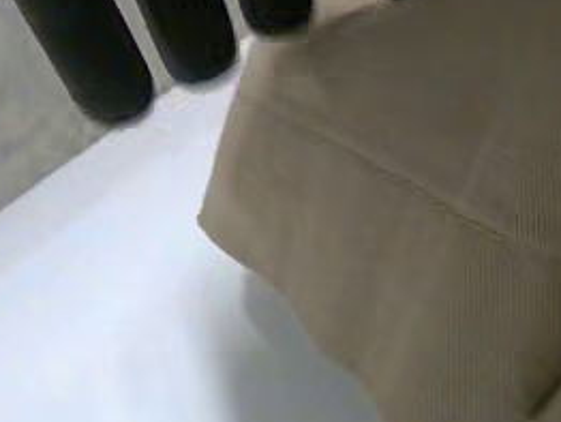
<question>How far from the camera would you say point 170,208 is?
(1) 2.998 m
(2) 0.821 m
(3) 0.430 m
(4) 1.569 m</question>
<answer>(3) 0.430 m</answer>
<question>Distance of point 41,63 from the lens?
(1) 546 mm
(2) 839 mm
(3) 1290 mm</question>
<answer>(1) 546 mm</answer>
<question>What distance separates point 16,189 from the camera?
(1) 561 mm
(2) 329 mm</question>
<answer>(1) 561 mm</answer>
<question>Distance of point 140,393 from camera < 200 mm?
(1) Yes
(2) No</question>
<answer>(2) No</answer>
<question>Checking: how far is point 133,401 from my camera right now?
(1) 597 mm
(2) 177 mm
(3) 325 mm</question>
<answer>(3) 325 mm</answer>
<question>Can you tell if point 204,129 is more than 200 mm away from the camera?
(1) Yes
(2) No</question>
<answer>(1) Yes</answer>
